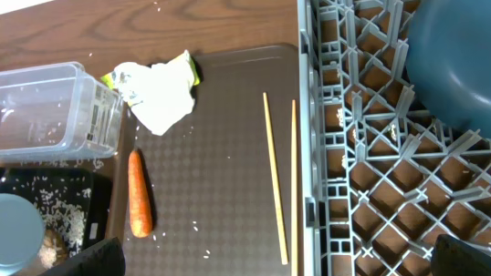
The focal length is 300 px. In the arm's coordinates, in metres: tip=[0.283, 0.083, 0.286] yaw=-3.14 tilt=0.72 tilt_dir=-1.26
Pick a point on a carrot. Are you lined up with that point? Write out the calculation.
Carrot: at (141, 222)
Where the gripper would land if lowered straight down: (343, 239)
Gap right in the picture: about -0.281 m
Gap up in the picture: about 0.017 m
Picture right, in the arm's axes = (cos(yaw), sin(yaw)) = (cos(-3.14), sin(-3.14)) = (-1.000, -0.002)
Picture up, in the arm's axes = (-sin(yaw), cos(yaw)) = (0.002, -1.000)
Move = gap right * picture right + gap up * picture up = -0.281 * (-1.000, -0.002) + 0.017 * (0.002, -1.000) = (0.281, -0.016) m
Goal = tip + move = (0.283, 0.083) + (0.281, -0.016) = (0.564, 0.067) m
Distance to move = sqrt(0.281^2 + (-0.016)^2) = 0.281 m
Lined up (within 0.02 m)? 0.281 >= 0.02, so no
